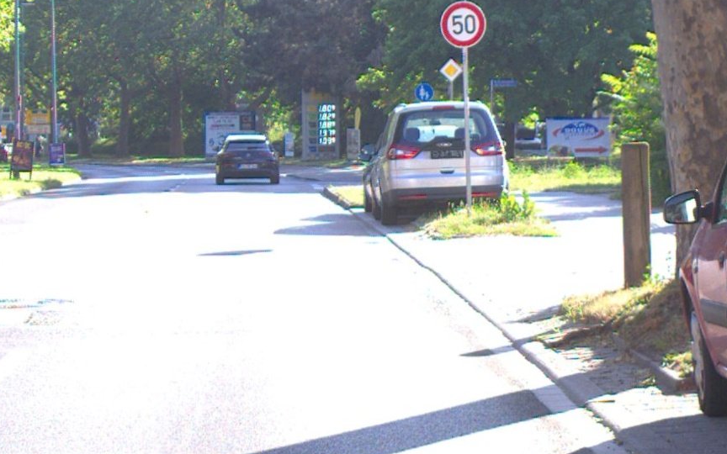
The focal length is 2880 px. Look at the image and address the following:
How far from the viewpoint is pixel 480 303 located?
2248cm

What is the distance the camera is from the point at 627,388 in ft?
50.1

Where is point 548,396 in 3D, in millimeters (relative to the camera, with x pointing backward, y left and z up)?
(-15070, -963, -876)

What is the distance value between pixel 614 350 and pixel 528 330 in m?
2.17

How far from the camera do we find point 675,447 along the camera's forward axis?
12.7m

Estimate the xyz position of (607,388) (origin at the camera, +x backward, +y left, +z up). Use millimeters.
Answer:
(-15228, -1282, -840)

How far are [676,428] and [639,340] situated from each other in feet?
12.8

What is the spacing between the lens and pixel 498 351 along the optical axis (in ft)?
58.3

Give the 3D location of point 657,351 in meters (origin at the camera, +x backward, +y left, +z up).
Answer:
(-16.51, -1.68, -0.71)

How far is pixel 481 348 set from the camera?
17.9m

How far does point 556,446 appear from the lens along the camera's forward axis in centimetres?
1290

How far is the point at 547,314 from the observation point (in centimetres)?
2073

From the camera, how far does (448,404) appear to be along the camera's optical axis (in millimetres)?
14526

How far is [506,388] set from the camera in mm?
15473

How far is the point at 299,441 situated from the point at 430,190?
2729 centimetres
